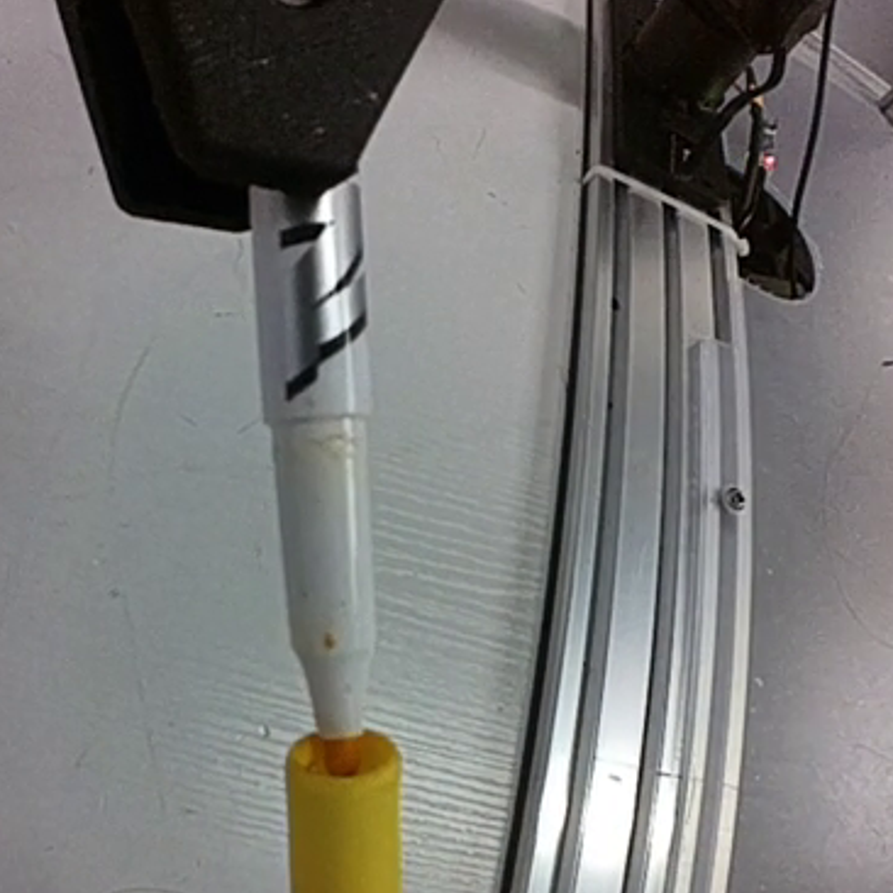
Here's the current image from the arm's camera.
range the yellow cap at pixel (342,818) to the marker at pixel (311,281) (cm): 4.7
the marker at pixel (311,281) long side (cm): 5.2
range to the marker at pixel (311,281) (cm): 6.7
